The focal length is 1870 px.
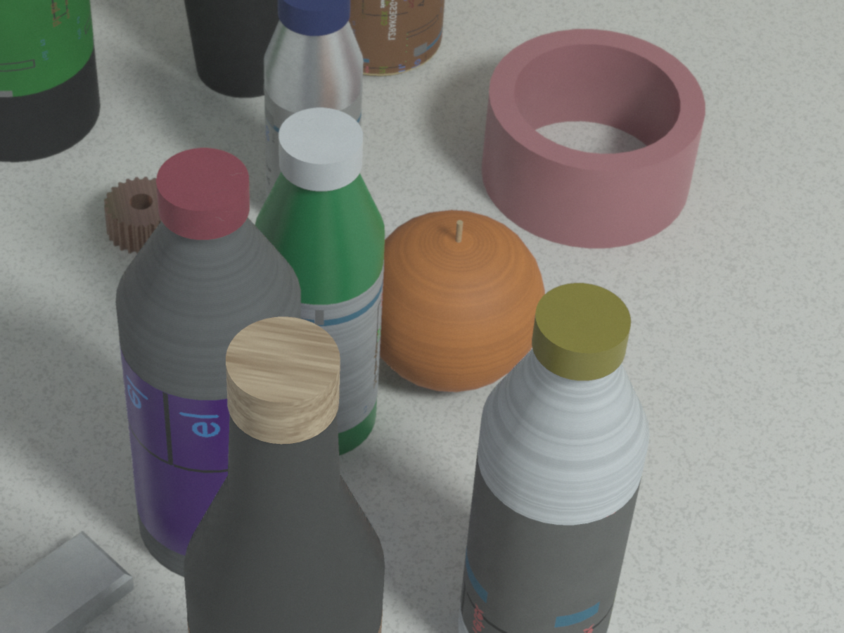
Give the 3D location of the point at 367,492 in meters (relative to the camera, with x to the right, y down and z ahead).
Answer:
(-0.022, 0.071, 0.752)

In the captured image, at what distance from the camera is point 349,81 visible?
0.789 m

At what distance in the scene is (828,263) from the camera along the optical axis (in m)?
0.854

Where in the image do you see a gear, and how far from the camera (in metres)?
(131, 213), 0.829 metres

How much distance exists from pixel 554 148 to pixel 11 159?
254 mm

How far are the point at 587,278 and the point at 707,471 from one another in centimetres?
11.6

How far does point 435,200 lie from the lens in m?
0.869

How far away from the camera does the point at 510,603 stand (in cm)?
65.6

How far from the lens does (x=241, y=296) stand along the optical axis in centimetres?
62.2

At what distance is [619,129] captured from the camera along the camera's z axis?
909 mm

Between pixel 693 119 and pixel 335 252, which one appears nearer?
pixel 335 252

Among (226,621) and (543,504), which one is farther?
(543,504)

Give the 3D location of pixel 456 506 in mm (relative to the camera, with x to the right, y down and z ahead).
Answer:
(14, 76, 750)

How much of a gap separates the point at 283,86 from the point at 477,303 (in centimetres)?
13.0

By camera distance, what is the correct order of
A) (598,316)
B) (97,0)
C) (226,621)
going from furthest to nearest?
(97,0) > (598,316) > (226,621)

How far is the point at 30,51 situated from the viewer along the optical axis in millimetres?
828

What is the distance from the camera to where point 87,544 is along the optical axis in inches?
28.10
